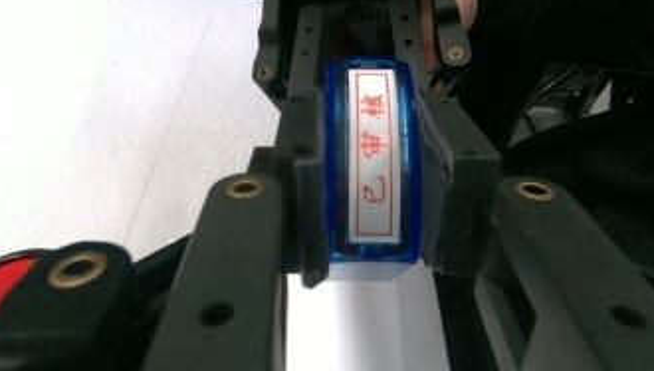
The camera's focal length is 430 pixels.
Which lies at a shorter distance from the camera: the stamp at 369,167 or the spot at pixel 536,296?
the spot at pixel 536,296
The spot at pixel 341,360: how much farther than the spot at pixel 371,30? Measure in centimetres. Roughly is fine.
5 cm
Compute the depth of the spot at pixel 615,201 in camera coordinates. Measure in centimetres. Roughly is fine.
30 cm
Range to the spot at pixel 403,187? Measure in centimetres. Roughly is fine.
11 cm
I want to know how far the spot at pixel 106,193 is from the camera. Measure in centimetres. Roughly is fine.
30 cm
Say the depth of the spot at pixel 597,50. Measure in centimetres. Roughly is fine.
34 cm
